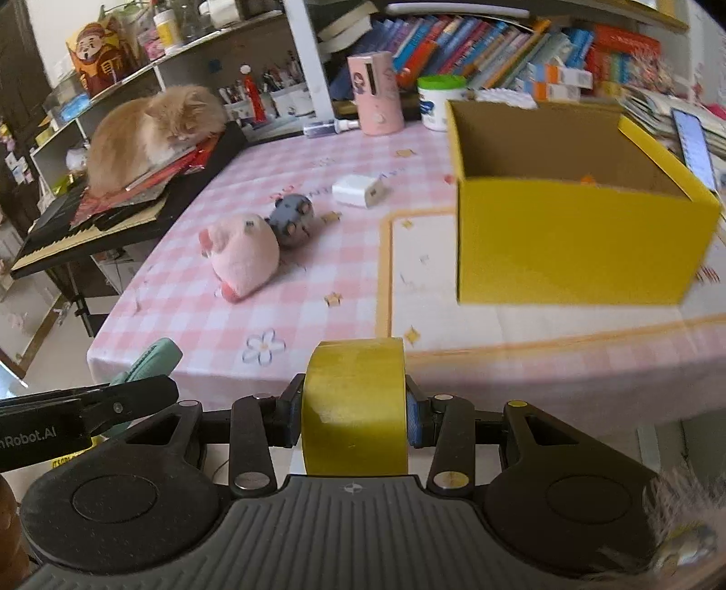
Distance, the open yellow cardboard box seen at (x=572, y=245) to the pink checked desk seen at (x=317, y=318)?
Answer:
8.8 in
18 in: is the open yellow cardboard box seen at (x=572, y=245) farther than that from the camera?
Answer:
No
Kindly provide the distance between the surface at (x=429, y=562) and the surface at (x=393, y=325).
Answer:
9.8 in
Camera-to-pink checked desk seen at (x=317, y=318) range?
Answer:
12.1 in
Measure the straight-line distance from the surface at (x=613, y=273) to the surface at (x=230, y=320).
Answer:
14.0 in
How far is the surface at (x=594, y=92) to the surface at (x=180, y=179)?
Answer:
38.1 in
